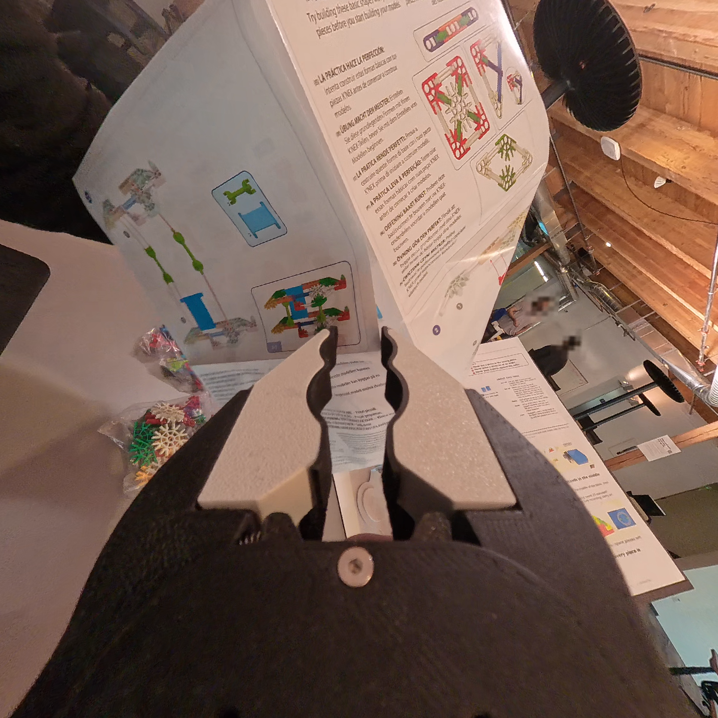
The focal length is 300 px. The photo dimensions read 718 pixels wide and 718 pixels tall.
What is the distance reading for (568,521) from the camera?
0.197ft

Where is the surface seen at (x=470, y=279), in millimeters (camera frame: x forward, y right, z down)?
(183, 68, -48)

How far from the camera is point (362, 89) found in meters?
0.131

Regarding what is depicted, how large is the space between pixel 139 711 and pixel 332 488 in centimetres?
54.2

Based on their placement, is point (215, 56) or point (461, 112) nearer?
point (215, 56)

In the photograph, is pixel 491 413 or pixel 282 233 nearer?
pixel 491 413

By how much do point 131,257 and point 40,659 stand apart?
12.83 inches

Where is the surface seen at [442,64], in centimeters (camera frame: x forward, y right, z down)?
(15.7, 4.4, -15.3)

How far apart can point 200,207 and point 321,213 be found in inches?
2.52

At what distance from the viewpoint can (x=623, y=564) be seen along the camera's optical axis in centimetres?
41.0

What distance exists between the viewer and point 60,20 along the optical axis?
4.710 feet

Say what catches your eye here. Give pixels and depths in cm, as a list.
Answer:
- white table [58, 350]: 36.0 cm
- laminated printed sheet [543, 427]: 53.0 cm

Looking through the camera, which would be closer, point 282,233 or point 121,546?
point 121,546

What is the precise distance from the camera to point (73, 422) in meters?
0.334

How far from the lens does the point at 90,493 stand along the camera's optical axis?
12.29 inches

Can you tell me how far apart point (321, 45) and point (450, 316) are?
13.3 centimetres

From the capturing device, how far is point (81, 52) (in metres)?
1.477

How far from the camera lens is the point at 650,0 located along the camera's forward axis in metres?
2.184
